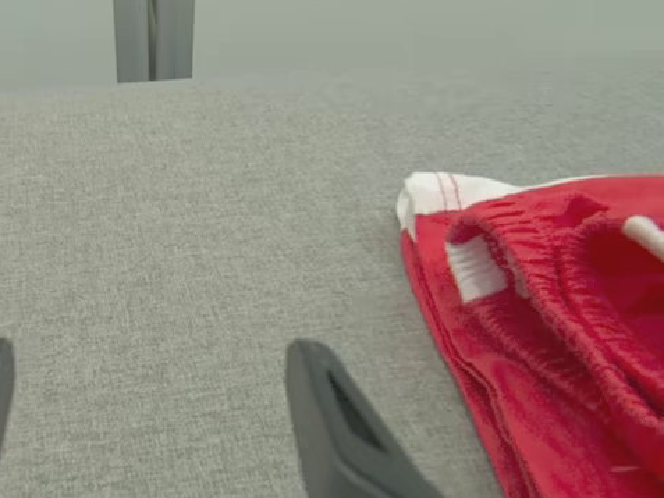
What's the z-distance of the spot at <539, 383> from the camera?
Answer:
19.5 centimetres
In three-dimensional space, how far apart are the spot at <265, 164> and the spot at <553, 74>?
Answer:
21.9 centimetres
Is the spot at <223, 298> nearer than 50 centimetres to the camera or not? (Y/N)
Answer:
Y
